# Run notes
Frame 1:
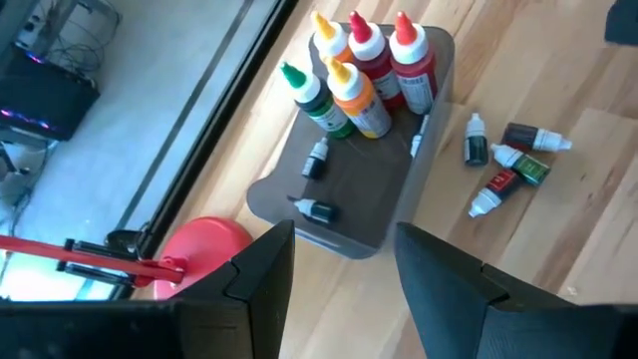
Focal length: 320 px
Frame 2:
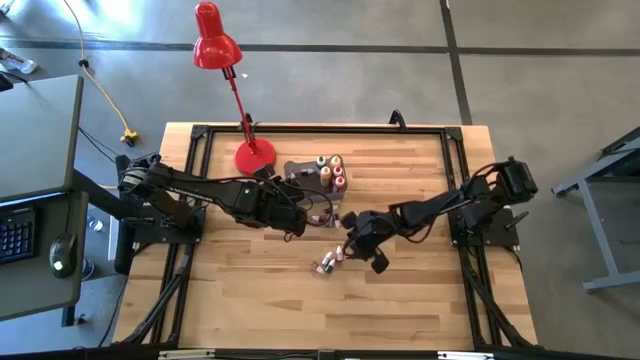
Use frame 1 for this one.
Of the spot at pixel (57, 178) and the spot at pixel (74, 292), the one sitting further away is the spot at pixel (57, 178).
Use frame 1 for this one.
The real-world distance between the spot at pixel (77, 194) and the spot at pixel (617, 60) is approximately 2.65 m.
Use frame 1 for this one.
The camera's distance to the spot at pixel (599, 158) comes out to 0.25 m.
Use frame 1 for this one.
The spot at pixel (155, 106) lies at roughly 2.01 m from the camera.
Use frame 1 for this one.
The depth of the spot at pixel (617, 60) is 0.26 m.
